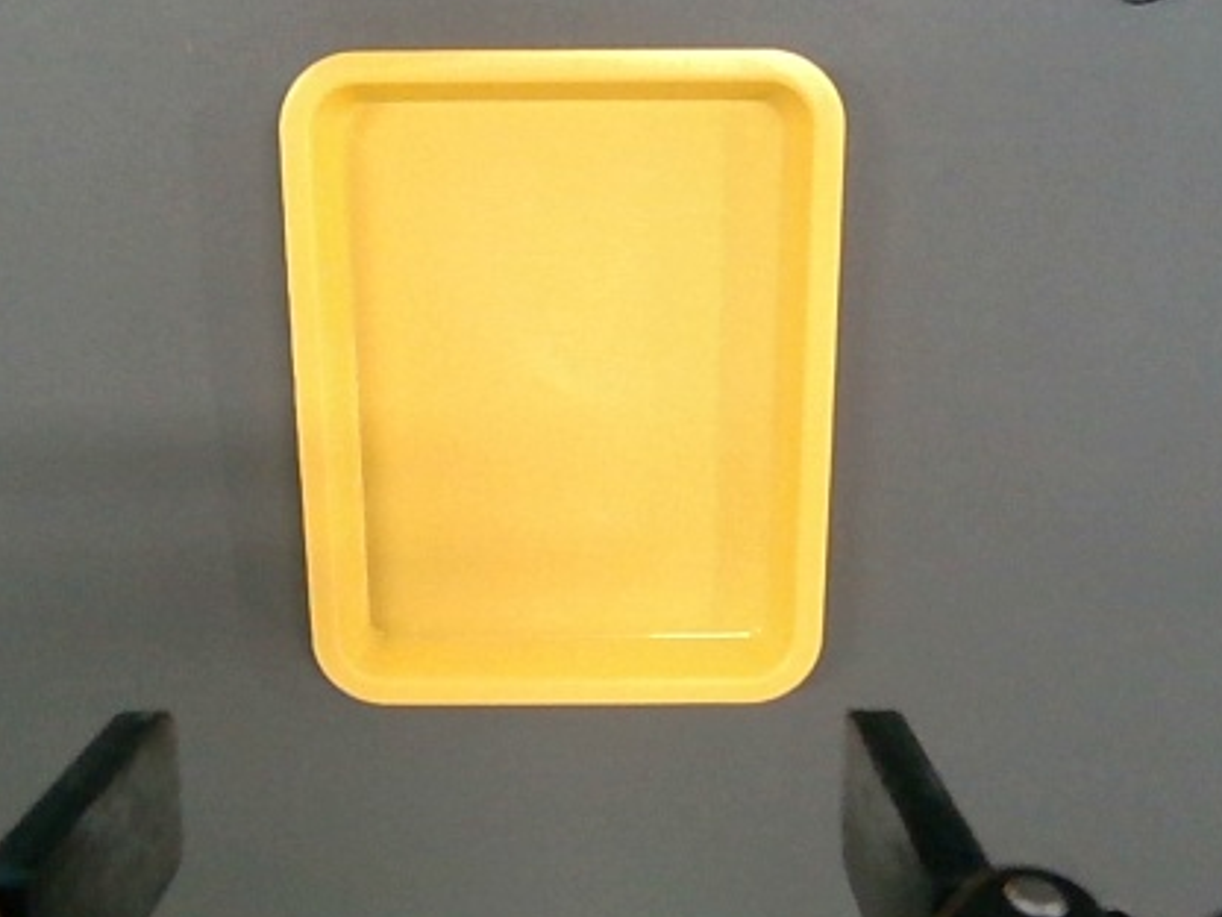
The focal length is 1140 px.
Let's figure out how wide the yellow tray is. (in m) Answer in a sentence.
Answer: From the image, the width of the yellow tray is estimated at 0.263 meters.
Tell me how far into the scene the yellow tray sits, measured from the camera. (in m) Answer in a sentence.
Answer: The camera's distance to the yellow tray comes out to 0.573 meters.
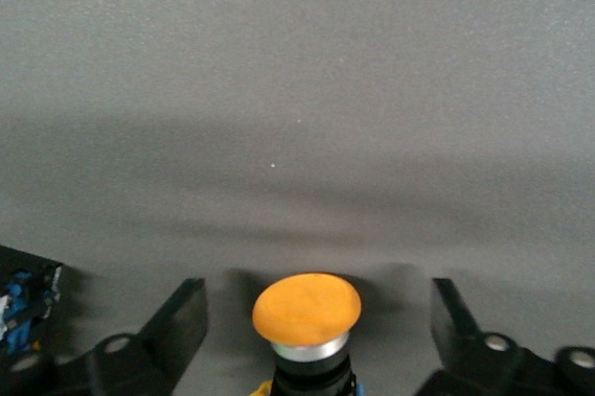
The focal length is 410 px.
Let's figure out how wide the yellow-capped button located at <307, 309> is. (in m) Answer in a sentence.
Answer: From the image, the width of the yellow-capped button located at <307, 309> is estimated at 0.040 meters.
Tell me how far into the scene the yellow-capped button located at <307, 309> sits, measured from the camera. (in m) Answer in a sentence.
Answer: The camera's distance to the yellow-capped button located at <307, 309> comes out to 0.147 meters.
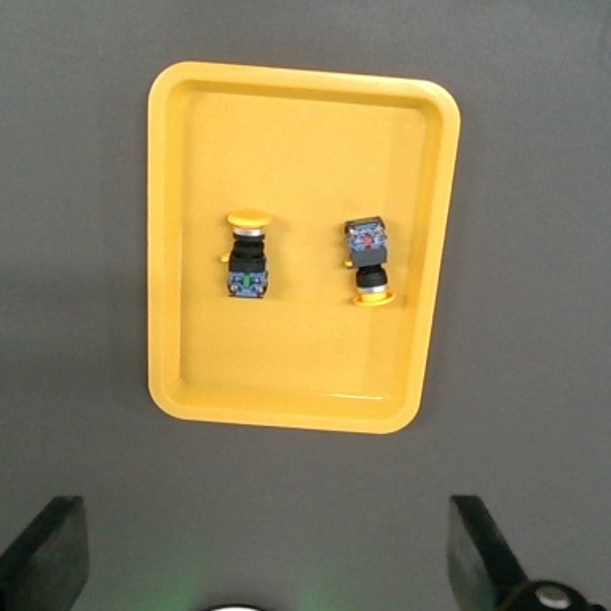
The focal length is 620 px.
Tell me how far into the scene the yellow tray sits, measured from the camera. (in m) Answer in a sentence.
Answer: The camera's distance to the yellow tray comes out to 0.558 meters.
